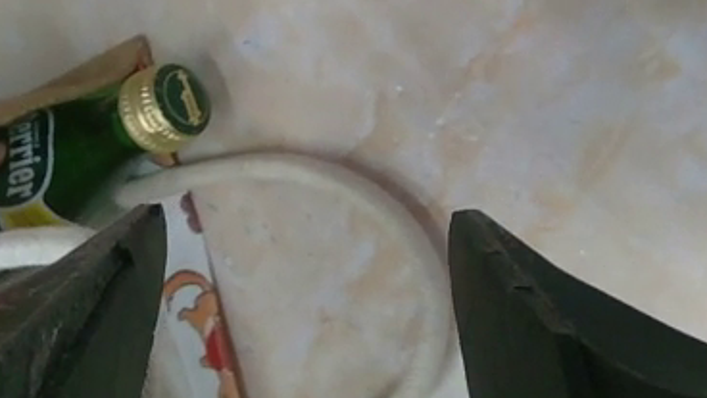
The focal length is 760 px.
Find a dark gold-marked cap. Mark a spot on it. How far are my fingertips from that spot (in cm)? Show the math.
Where the fingertips would meet: at (309, 220), depth ≈ 14.9 cm
Dark gold-marked cap: at (164, 100), depth ≈ 23.6 cm
Ahead = object depth − fingertip depth = 23.6 − 14.9 = 8.7 cm
Right of the fingertips ≈ -4.8 cm
Down from the fingertips ≈ -2.5 cm
Total distance = √(ahead² + right² + down²) = √(8.7² + (-4.8)² + (-2.5)²) = 10.2 cm
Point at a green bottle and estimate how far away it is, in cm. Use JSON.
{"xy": [31, 170], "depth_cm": 25.7}
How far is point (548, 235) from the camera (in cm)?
20.7
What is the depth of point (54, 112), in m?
0.260
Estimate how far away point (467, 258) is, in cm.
12.5
